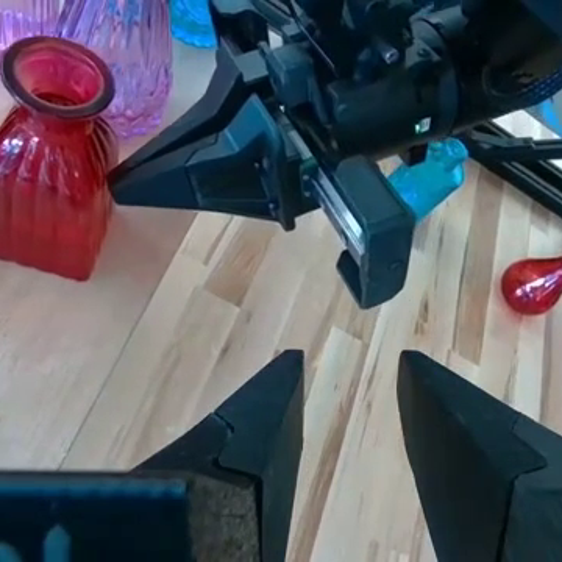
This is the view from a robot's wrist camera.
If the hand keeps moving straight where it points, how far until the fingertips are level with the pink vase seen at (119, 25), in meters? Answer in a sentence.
The along-axis distance from the fingertips to the pink vase seen at (119, 25) works out to 0.188 m.
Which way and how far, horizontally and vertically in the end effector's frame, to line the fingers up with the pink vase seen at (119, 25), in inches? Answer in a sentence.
Aligning the claw with the pink vase seen at (119, 25) in the gripper's frame takes 4.3 in left and 3.6 in up.
